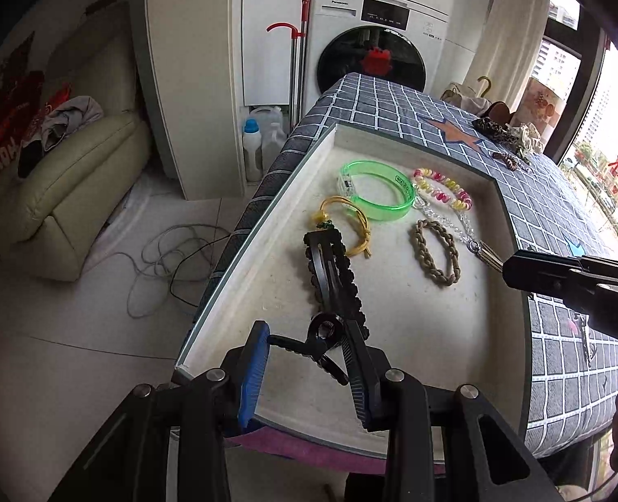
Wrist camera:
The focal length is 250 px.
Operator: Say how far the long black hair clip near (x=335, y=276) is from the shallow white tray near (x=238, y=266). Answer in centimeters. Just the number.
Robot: 6.5
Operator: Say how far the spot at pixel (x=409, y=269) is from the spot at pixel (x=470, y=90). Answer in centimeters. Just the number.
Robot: 130.0
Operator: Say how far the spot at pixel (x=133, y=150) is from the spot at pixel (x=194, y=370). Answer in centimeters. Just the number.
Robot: 102.4
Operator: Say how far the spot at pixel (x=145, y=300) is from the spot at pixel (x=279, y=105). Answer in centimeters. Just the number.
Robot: 97.7
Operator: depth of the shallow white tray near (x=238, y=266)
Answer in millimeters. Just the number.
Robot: 145
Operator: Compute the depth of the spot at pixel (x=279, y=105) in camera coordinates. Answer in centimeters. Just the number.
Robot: 100.9
